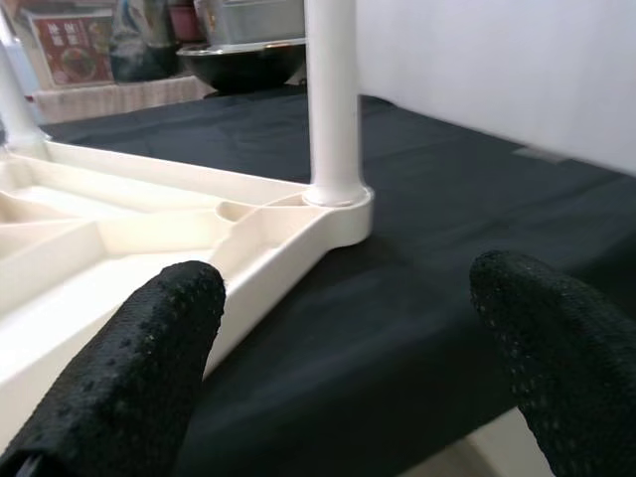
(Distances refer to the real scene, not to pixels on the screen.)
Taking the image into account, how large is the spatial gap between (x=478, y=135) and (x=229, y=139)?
356 millimetres

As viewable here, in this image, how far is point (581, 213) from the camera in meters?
0.341

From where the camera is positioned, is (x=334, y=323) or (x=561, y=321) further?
(x=334, y=323)

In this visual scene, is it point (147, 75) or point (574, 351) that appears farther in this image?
point (147, 75)

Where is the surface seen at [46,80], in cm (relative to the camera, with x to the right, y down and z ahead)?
(-76.7, -43.1, 112.5)

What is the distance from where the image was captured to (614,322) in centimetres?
6.4

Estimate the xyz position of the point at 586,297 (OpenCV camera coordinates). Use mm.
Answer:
(45, 11, 69)

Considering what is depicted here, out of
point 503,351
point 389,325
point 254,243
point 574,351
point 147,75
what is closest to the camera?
point 574,351

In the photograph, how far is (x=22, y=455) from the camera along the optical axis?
0.051 metres

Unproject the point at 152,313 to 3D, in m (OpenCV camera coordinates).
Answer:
(-0.029, 0.013, 0.070)

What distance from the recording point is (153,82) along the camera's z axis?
1.192 m

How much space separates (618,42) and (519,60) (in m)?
0.120

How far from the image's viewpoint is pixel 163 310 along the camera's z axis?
0.072 meters

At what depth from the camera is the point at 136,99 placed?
1190 millimetres

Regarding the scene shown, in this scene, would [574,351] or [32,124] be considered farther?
[32,124]

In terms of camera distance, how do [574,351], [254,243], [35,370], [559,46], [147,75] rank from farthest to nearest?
[147,75]
[559,46]
[254,243]
[35,370]
[574,351]

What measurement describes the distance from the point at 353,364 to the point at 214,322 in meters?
0.134

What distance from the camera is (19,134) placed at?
51.5 cm

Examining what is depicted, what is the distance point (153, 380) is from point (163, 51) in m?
1.362

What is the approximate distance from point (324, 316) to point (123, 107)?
1.189 metres

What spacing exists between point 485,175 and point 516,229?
0.124 meters

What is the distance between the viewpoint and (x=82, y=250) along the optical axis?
299 millimetres

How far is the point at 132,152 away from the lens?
1.840 feet
